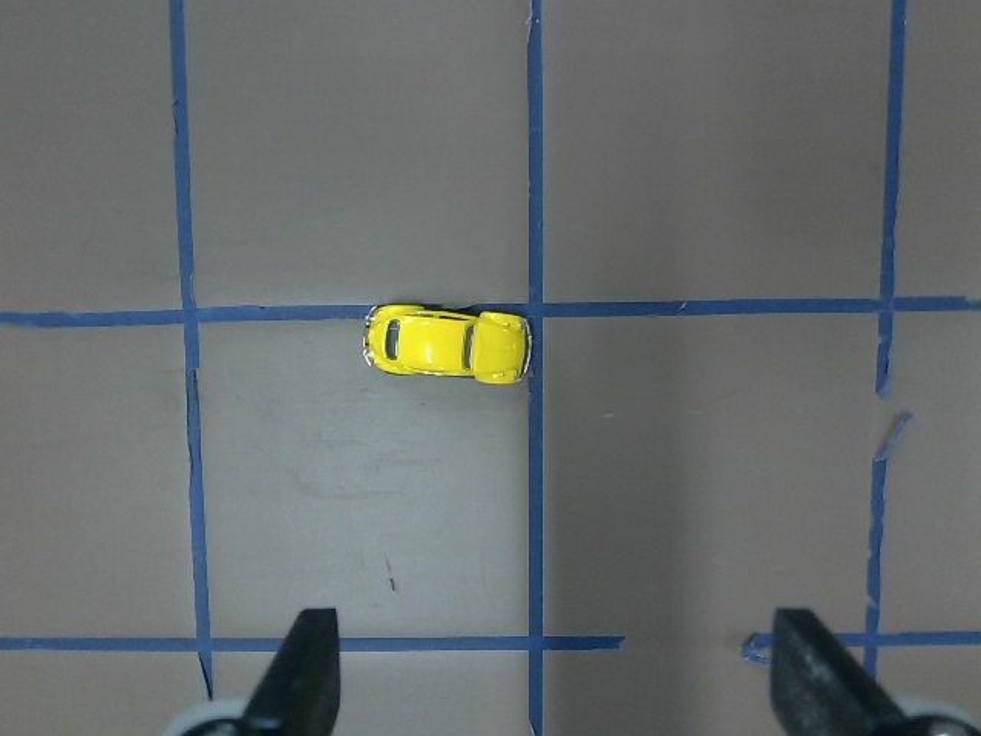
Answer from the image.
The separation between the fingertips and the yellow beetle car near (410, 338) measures 31.7 centimeters.
